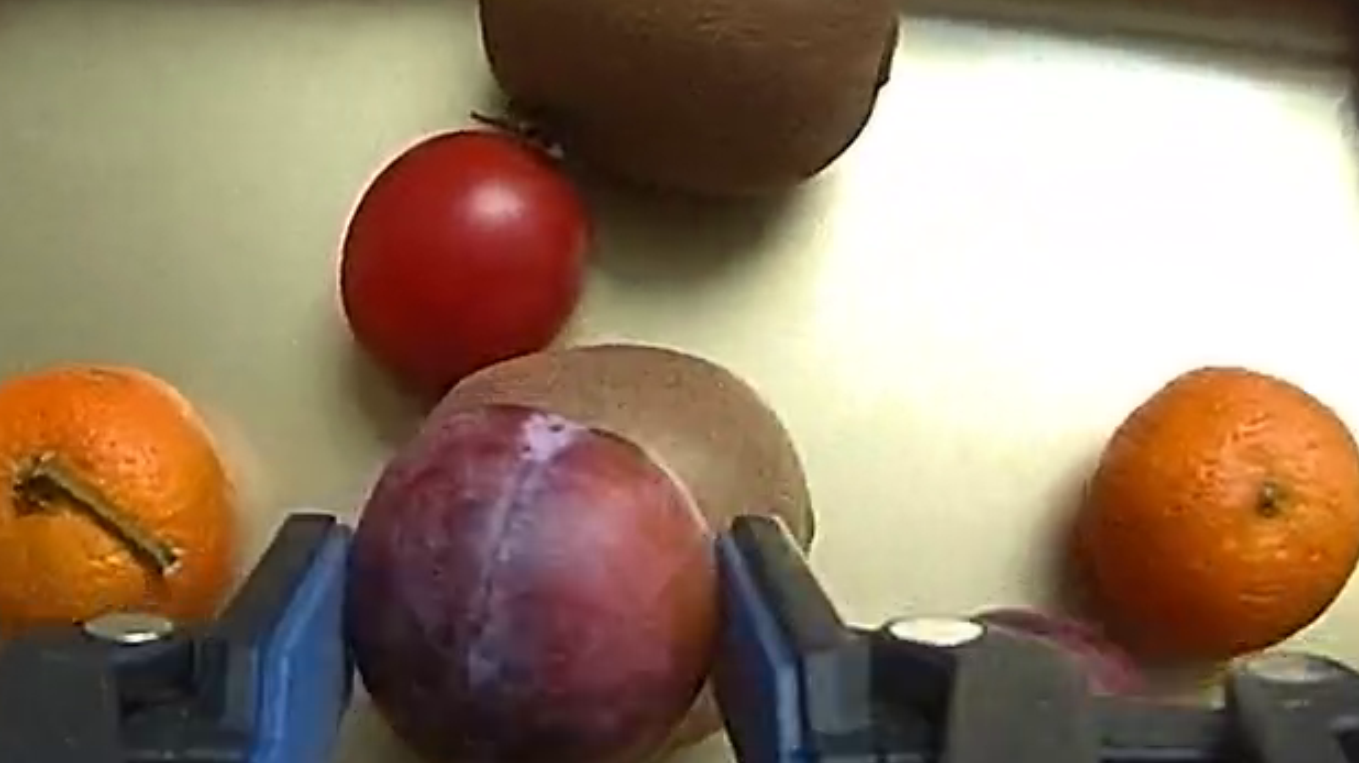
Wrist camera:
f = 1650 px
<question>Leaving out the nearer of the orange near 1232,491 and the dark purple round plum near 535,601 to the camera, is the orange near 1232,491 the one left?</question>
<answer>yes</answer>
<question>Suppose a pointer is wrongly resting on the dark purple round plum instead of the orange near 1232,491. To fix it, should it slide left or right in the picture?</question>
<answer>right</answer>
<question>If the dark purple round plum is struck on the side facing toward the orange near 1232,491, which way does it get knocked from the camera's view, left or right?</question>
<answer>left</answer>
